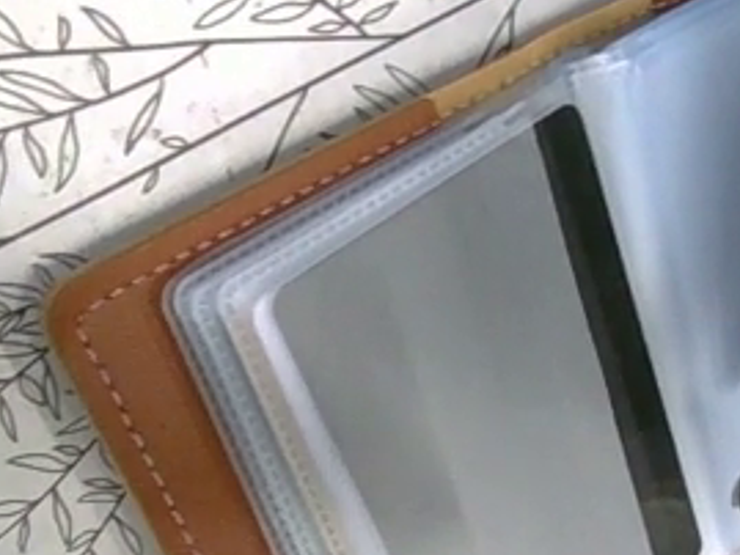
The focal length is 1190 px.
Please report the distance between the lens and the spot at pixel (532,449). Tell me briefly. From the lens, the spot at pixel (532,449) is about 0.180 m away.
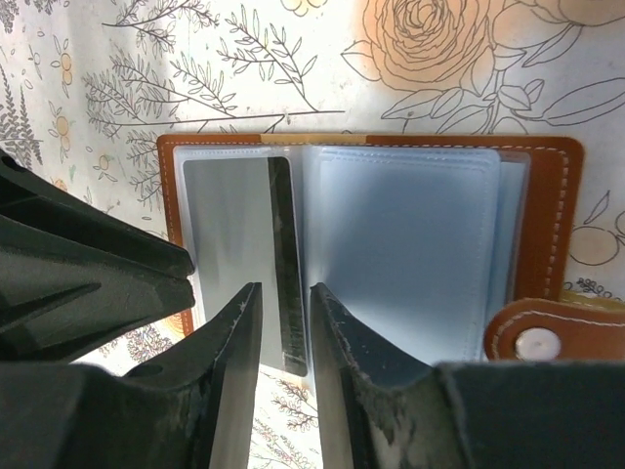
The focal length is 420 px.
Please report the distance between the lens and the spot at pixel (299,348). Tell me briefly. From the lens, the spot at pixel (299,348) is about 0.176 m away.
